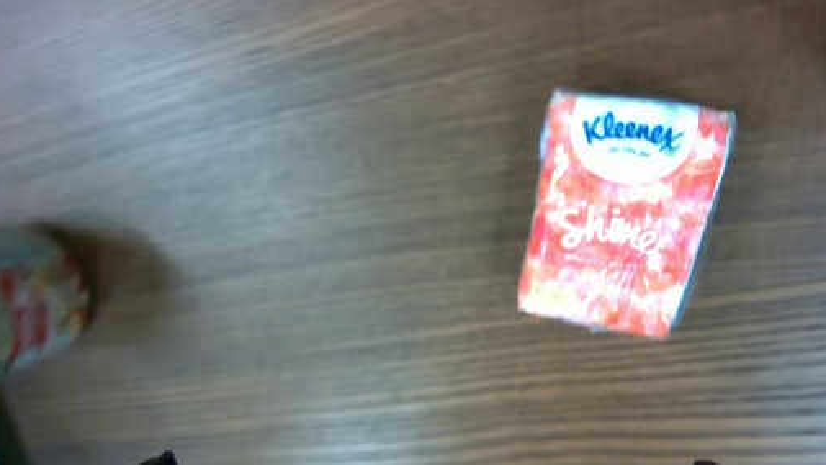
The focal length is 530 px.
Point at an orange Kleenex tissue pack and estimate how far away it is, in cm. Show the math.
Location: (635, 151)
Opposite edges: (608, 329), (644, 98)
Apparent span = √((644 − 608)² + (329 − 98)²) = 234 px
True span ≈ 7.4 cm
Depth = focal length × true span / apparent span = 530 × 7.4 / 234 = 16.8 cm
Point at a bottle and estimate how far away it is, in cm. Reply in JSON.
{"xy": [2, 293], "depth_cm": 22.1}
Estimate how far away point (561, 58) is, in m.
0.183
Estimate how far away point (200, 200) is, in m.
0.234
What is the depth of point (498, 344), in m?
0.218
